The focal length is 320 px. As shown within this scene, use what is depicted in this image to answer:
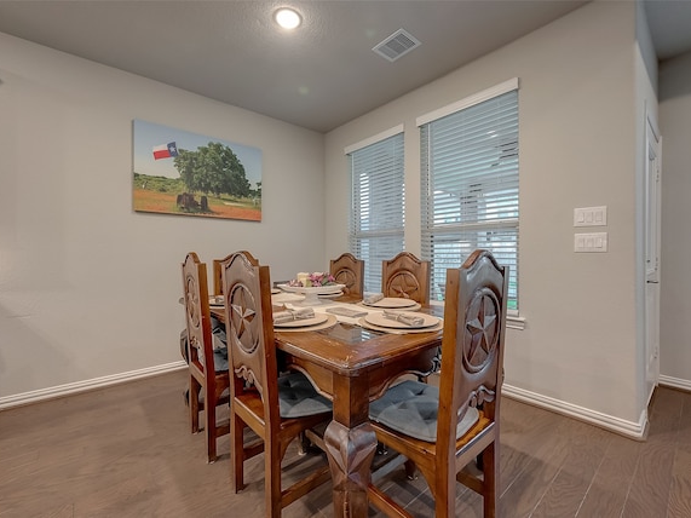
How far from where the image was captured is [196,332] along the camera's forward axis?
1.73 m

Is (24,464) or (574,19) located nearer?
(24,464)

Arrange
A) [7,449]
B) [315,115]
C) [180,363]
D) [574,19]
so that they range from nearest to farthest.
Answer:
[7,449] < [574,19] < [180,363] < [315,115]

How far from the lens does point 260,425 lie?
126 centimetres

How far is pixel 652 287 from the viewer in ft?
7.89

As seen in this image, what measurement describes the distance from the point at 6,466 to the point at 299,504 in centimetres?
153

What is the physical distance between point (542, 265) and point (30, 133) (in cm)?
379

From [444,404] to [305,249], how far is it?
3185mm

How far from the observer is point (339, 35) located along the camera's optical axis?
2302mm

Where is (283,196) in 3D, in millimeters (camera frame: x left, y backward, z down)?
(726, -3773, -729)

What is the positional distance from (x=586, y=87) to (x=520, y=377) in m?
1.99

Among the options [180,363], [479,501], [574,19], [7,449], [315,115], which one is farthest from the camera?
[315,115]

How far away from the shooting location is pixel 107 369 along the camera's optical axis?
8.60 ft

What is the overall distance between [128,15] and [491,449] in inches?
124

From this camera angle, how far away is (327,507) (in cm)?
138

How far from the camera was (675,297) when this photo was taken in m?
2.56

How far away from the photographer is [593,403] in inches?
80.5

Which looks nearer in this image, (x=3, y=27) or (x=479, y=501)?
(x=479, y=501)

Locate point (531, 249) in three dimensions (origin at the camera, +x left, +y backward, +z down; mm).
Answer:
(-1324, -2327, -65)

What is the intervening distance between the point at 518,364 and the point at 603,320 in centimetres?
64

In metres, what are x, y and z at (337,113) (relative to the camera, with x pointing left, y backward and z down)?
(0.10, -3.58, -1.62)

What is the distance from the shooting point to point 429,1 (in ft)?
6.58
